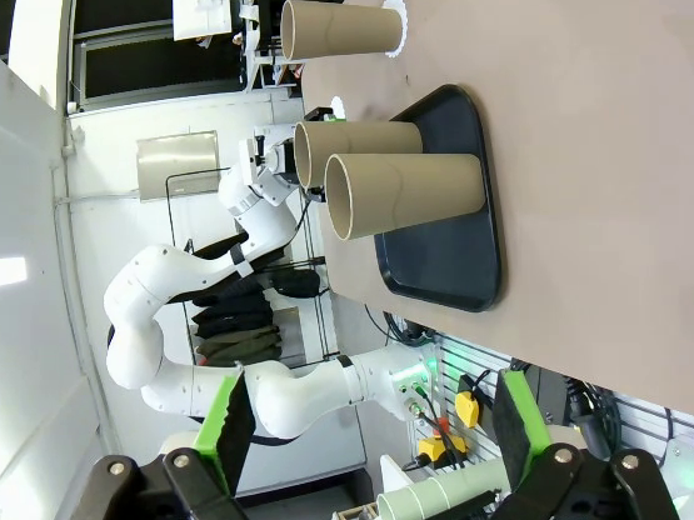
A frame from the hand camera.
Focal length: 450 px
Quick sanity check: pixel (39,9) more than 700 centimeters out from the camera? no
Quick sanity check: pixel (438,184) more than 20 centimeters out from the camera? yes
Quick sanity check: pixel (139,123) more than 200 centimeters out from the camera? yes
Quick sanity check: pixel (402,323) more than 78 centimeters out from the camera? yes
